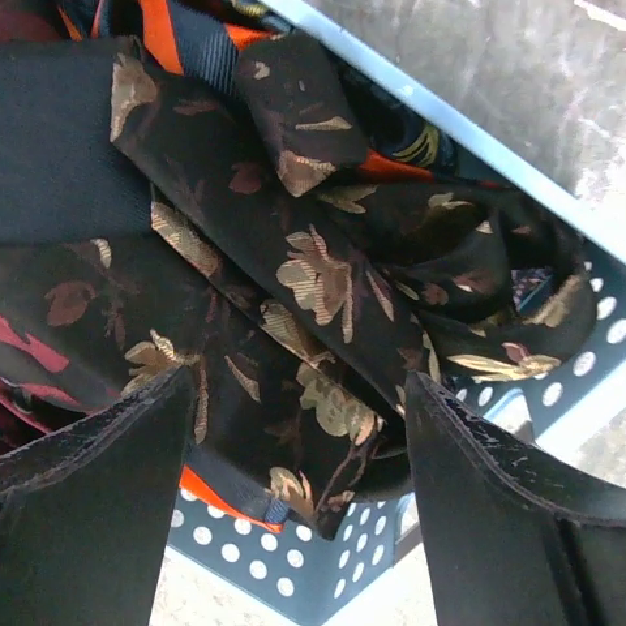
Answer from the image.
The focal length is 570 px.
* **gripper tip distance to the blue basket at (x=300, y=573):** 0.155 m
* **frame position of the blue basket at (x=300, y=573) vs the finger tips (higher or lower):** lower
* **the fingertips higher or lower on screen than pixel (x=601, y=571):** higher
